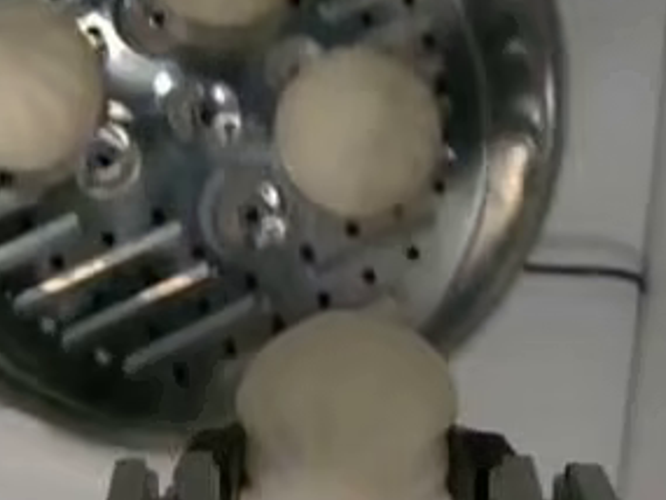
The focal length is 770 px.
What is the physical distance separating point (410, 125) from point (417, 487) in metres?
0.17

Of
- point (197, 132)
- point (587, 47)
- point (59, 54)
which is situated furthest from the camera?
point (587, 47)

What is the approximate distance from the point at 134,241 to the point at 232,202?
4.9 cm

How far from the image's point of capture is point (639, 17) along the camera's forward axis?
580mm

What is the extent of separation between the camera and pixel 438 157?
1.154 feet

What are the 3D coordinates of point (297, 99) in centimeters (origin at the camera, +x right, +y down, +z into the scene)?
(-1.6, -6.7, 34.2)

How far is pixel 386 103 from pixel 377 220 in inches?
2.38

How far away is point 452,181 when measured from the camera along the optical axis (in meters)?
0.38

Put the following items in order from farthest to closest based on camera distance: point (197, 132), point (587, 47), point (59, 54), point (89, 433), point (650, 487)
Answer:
point (587, 47), point (650, 487), point (197, 132), point (59, 54), point (89, 433)

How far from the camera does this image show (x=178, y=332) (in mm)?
348

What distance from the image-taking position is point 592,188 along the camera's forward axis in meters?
0.55

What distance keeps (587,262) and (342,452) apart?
1.218ft

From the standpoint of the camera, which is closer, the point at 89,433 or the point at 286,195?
the point at 89,433

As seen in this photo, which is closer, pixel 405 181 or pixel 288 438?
pixel 288 438

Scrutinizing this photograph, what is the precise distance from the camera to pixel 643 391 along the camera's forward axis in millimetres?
520

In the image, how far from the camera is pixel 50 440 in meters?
0.28

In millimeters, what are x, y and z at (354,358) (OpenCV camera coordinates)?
(6, 32, 227)

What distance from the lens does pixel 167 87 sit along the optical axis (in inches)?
14.22

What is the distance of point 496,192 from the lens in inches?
13.81

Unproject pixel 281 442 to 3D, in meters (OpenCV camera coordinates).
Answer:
(-0.015, 0.056, 0.220)

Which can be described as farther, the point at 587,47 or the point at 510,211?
the point at 587,47

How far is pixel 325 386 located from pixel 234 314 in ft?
0.45

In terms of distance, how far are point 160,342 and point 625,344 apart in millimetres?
339
